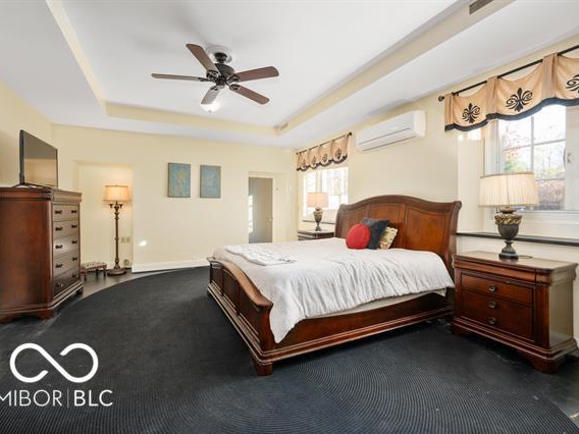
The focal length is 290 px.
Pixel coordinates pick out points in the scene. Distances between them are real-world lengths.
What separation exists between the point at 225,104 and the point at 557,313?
14.0 ft

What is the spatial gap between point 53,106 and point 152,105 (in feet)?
3.91

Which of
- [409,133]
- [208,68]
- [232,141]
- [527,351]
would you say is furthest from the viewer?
[232,141]

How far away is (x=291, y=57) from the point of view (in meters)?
2.98

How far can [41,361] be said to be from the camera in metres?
2.11

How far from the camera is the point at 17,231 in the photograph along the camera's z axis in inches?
114

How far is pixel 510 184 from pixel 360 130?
7.87 ft

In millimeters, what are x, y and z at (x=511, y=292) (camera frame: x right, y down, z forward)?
(1691, 580, 2204)

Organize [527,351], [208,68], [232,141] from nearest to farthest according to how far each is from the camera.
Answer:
[527,351]
[208,68]
[232,141]

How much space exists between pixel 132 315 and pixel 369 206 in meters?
3.18

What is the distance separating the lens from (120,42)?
2685 mm

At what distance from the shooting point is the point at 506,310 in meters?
2.24

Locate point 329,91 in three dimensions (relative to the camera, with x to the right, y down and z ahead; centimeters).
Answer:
(54, -167, 383)

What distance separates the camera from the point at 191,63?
3106 mm

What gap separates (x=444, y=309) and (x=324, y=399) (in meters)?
1.82

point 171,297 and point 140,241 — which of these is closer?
point 171,297

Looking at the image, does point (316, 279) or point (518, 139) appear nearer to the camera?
point (316, 279)

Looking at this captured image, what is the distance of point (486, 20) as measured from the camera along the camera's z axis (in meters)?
2.07

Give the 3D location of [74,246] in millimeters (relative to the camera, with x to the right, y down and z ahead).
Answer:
(-2718, 369, 3667)

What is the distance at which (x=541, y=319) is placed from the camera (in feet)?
6.65

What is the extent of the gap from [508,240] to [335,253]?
1.45 metres

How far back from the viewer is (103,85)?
361cm
